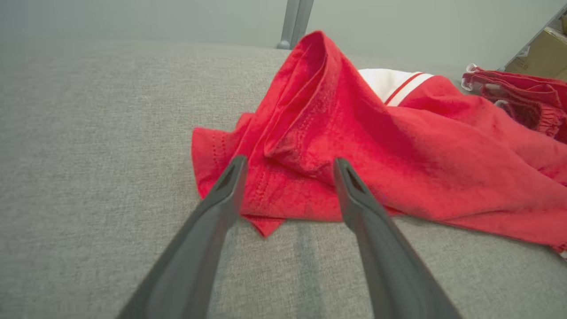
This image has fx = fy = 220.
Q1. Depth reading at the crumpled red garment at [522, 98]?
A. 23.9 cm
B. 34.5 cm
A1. A.

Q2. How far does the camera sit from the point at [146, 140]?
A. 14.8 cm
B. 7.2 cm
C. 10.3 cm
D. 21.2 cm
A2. A.

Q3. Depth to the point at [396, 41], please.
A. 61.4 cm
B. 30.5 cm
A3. A.

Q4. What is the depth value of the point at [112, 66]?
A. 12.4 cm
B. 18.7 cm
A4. B.

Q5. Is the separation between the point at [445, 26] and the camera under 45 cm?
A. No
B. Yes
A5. A.

